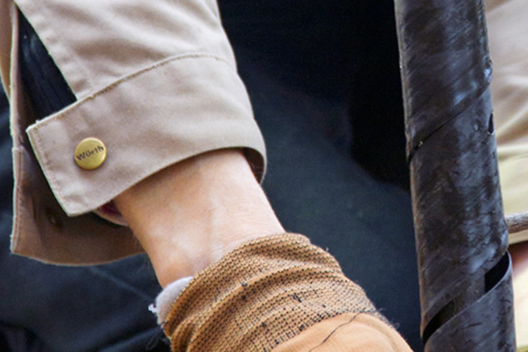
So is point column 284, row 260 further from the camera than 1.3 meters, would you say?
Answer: No.
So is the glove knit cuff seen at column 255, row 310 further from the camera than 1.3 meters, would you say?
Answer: No.
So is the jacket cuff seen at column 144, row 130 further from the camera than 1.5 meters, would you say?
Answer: No.
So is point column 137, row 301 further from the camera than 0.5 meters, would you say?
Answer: Yes.
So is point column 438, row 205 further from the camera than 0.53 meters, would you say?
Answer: Yes.
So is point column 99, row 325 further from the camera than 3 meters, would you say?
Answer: No.
